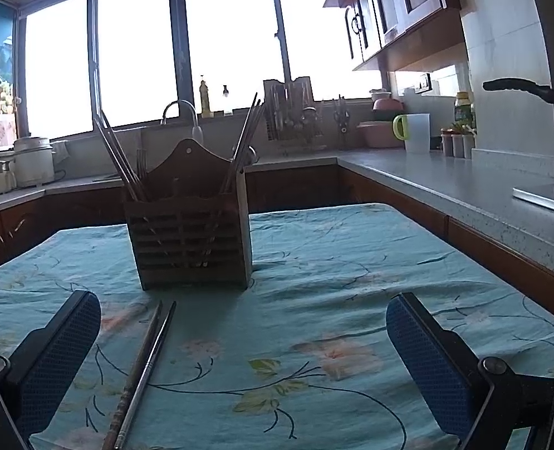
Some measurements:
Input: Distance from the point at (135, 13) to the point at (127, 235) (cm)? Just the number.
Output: 200.0
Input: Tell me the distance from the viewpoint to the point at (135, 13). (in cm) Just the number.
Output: 187.0
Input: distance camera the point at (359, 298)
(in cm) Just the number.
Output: 34.7
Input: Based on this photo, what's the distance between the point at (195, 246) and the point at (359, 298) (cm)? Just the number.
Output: 19.7
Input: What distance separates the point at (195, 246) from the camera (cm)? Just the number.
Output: 39.9
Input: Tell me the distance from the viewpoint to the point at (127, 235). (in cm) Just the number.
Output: 66.9
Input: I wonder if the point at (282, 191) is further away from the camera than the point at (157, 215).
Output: Yes
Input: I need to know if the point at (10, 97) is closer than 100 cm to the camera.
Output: No
